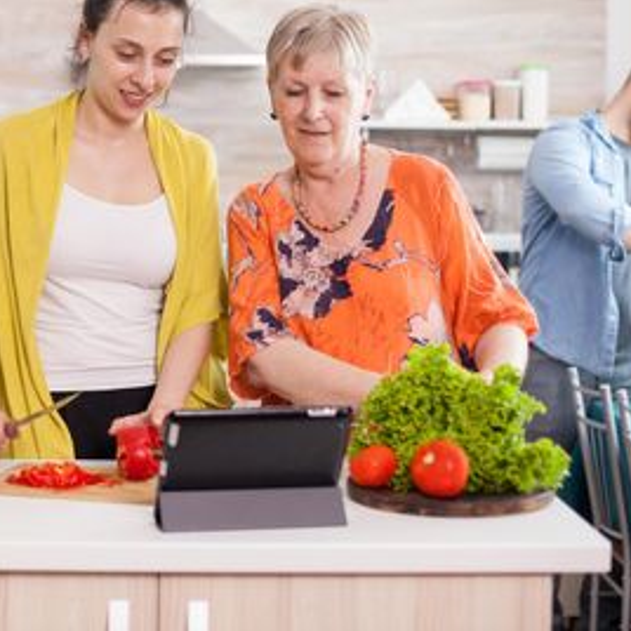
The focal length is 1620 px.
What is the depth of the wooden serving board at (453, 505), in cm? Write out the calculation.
Edges: (349, 498), (546, 506)
Real size ≈ 25.5 cm
Size in pixels = √((546 − 349)² + (506 − 498)²) = 197 px
Distance = focal length × real size / size in pixels = 1620 × 25.5 / 197 = 209.7 cm
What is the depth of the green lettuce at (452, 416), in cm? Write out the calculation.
Edges: (348, 458), (570, 458)
Real size ≈ 29.0 cm
Size in pixels = 570 − 348 = 222 px
Distance = focal length × real size / size in pixels = 1620 × 29.0 / 222 = 211.6 cm
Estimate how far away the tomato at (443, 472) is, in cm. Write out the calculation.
Edges: (409, 468), (470, 468)
Real size ≈ 7.8 cm
Size in pixels = 470 − 409 = 61 px
Distance = focal length × real size / size in pixels = 1620 × 7.8 / 61 = 207.1 cm
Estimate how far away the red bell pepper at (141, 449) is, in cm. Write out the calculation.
Edges: (139, 424), (139, 481)
Real size ≈ 8.0 cm
Size in pixels = 481 − 424 = 57 px
Distance = focal length × real size / size in pixels = 1620 × 8.0 / 57 = 227.4 cm
